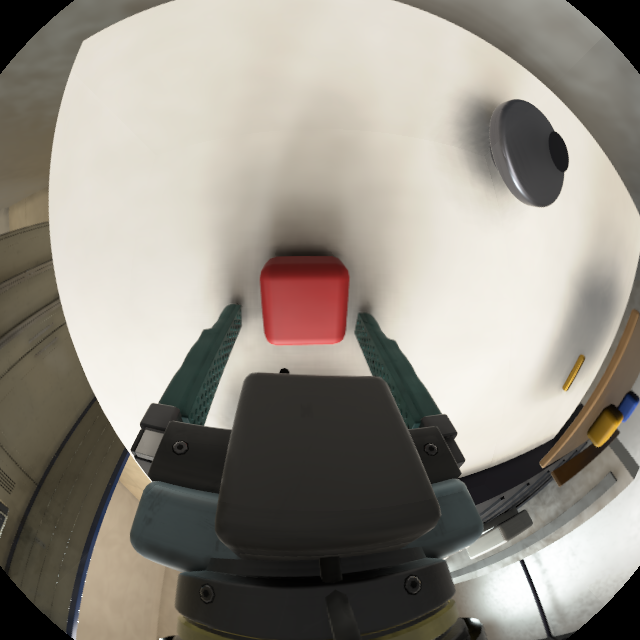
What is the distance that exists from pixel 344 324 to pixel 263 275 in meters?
0.054

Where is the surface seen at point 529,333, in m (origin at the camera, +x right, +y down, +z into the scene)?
(0.237, 0.015, 0.203)

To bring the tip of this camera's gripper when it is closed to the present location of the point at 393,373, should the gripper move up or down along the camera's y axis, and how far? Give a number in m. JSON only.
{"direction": "down", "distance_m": 0.025}

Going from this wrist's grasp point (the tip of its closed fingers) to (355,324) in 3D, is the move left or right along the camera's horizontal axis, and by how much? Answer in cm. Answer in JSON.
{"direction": "right", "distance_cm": 4.0}

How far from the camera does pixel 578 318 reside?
8.15 inches

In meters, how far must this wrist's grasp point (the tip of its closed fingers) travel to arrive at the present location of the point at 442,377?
0.152

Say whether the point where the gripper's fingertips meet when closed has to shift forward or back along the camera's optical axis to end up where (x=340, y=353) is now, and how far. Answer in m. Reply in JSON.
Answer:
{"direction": "forward", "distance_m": 0.020}

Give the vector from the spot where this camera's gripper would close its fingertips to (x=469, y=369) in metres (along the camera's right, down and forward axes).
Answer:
(0.167, 0.051, 0.044)

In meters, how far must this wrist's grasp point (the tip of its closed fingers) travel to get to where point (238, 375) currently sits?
0.074

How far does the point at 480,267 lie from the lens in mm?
165

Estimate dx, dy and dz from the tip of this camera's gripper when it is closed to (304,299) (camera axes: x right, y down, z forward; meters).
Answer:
(0.006, -0.010, -0.039)

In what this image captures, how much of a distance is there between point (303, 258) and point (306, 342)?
0.161 ft

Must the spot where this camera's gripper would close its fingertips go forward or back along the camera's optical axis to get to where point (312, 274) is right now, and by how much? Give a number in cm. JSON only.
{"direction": "back", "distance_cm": 4.4}

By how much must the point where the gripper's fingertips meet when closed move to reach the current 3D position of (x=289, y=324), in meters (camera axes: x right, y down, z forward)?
(-0.003, 0.003, -0.034)

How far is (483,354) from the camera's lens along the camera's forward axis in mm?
206

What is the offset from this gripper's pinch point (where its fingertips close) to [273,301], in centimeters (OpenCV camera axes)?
(-1.0, -0.9, -4.0)

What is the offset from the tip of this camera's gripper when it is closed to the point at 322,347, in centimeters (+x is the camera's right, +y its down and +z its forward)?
(1.6, 2.1, 1.6)

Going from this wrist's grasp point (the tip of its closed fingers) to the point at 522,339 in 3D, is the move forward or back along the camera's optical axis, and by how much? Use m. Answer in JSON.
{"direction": "forward", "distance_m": 0.037}

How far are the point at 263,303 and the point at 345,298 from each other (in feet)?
0.148

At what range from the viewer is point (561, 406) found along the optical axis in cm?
31.1
